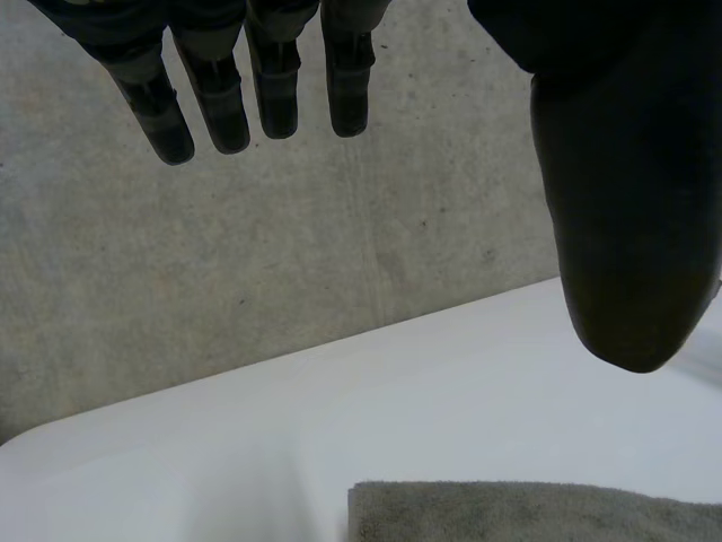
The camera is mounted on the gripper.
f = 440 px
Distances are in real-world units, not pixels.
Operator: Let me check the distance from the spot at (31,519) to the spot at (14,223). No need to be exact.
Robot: 354 mm
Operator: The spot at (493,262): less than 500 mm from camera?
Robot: no
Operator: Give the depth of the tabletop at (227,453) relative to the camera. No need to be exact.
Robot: 474 mm
